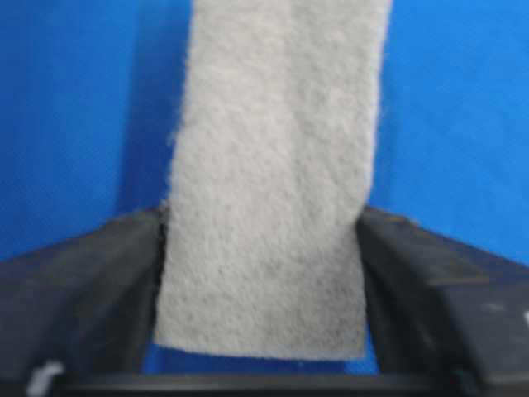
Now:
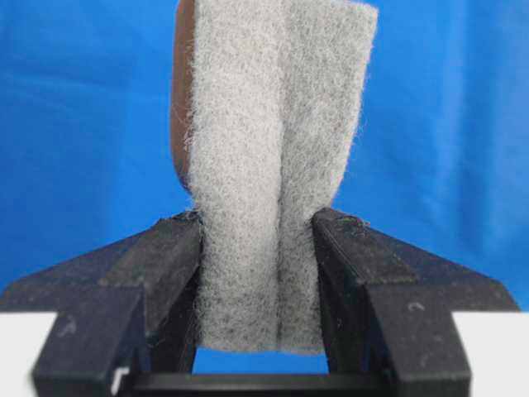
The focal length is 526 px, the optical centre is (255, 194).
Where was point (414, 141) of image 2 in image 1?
out of view
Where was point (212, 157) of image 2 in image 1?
moved
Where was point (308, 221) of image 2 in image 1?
moved
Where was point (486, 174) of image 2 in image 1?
out of view
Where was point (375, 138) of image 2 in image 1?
out of view
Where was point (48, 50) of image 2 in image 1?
out of view
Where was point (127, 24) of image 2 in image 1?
out of view
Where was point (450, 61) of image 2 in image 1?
out of view
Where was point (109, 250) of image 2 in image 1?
on the gripper
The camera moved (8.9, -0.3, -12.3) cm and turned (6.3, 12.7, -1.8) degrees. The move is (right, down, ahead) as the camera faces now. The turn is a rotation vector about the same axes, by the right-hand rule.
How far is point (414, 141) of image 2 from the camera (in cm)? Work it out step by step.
Match in image 1: out of view, so can't triangulate
Depth by eye ≈ 28.4 cm
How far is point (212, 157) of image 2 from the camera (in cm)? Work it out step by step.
Match in image 1: it moved, so can't triangulate
Depth by eye ≈ 12.7 cm
